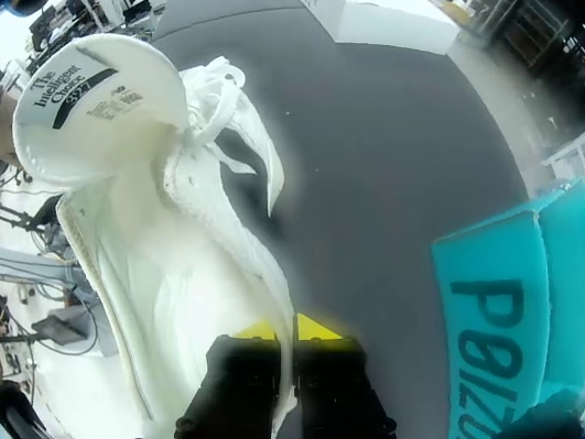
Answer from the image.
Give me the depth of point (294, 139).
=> 11.0 inches
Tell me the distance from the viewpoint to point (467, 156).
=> 11.3 inches
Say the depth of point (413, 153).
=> 11.0 inches
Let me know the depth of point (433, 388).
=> 7.9 inches
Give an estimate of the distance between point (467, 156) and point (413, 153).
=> 4.5 inches
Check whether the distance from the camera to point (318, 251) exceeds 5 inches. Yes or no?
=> yes
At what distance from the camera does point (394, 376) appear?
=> 8.2 inches
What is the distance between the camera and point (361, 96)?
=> 11.9 inches
